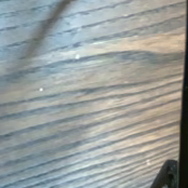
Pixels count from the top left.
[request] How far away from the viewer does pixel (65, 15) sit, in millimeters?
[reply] about 151 millimeters
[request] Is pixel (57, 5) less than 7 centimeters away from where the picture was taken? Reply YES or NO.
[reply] NO
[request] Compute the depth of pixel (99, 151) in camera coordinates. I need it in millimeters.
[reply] about 169 millimeters
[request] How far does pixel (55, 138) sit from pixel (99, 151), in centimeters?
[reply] about 2.1 centimeters
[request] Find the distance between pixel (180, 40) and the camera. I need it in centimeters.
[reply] about 17.3 centimeters
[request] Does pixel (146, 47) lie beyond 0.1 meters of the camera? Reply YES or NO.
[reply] YES
